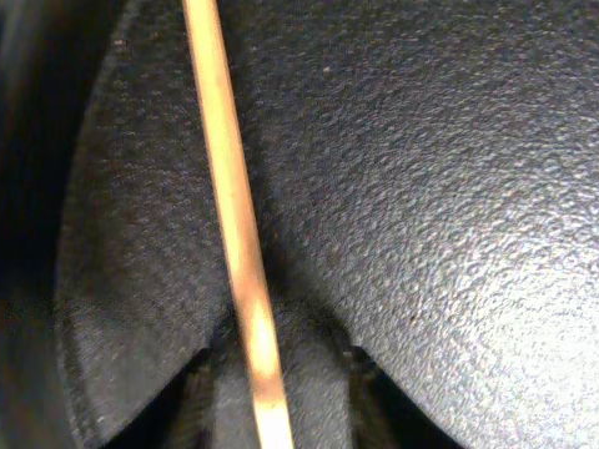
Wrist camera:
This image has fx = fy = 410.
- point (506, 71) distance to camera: 8.0 centimetres
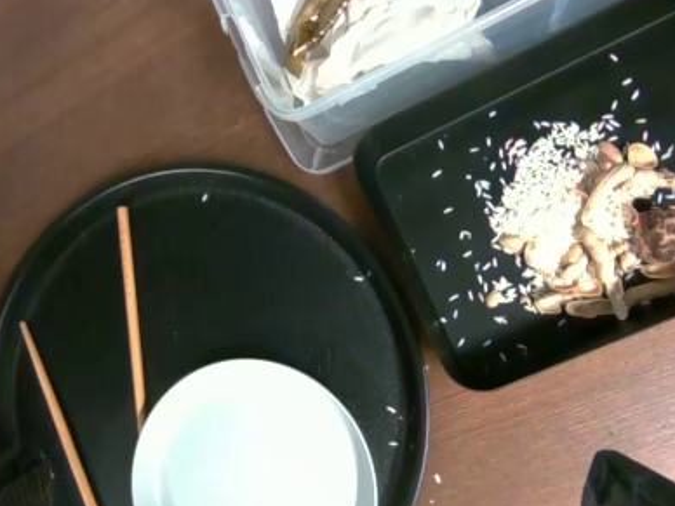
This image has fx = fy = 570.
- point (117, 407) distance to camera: 44.1 centimetres
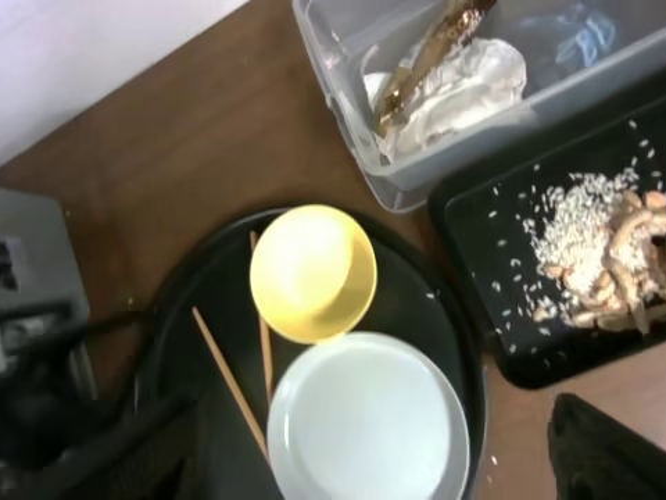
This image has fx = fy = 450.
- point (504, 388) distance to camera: 37.6 centimetres
